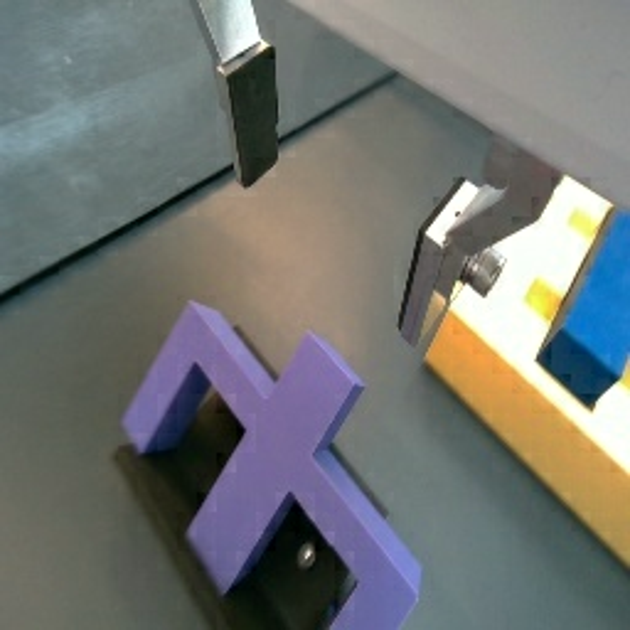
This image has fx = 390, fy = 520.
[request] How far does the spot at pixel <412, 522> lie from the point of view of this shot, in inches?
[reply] 9.7 inches
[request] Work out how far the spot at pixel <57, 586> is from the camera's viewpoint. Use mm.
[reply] 202 millimeters
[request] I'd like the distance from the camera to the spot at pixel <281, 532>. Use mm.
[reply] 225 millimeters
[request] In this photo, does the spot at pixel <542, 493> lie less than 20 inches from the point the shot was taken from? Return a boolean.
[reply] True
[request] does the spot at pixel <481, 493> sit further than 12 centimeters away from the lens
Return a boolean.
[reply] True
